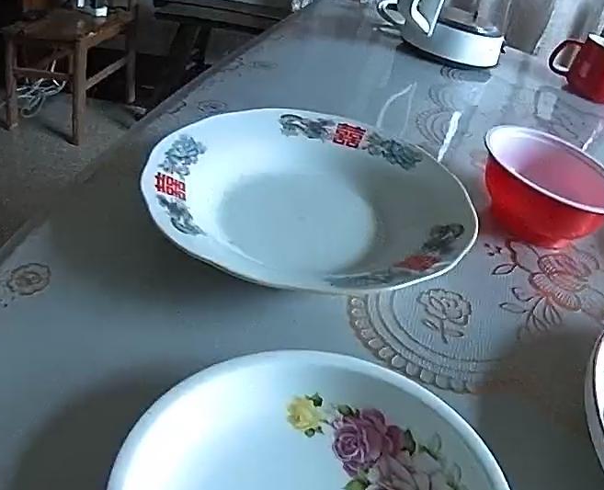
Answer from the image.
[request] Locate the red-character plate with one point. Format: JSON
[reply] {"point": [304, 199]}
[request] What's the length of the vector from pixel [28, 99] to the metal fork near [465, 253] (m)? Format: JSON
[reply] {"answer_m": null}
